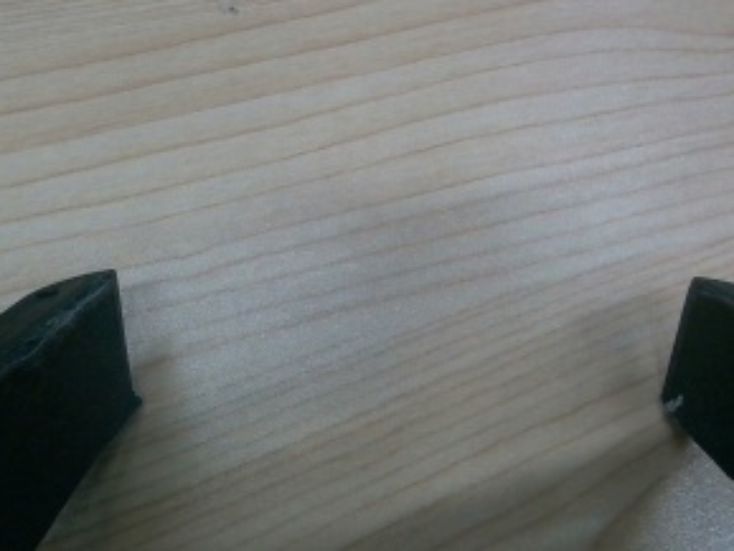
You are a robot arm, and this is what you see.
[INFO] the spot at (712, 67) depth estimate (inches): 5
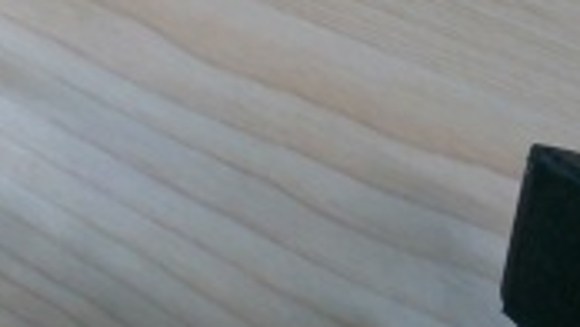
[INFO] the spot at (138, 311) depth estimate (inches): 5
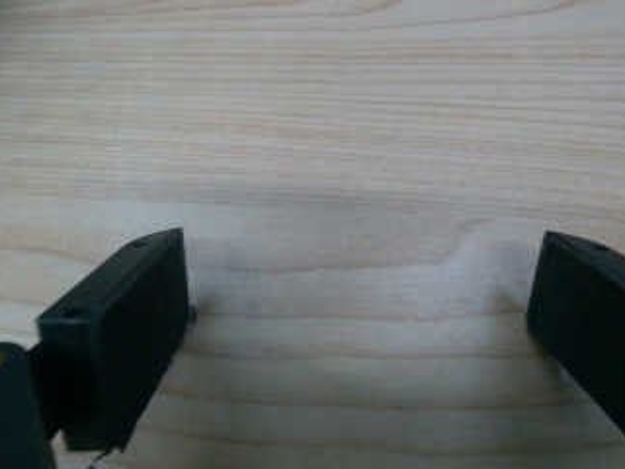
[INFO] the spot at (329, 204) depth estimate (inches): 5
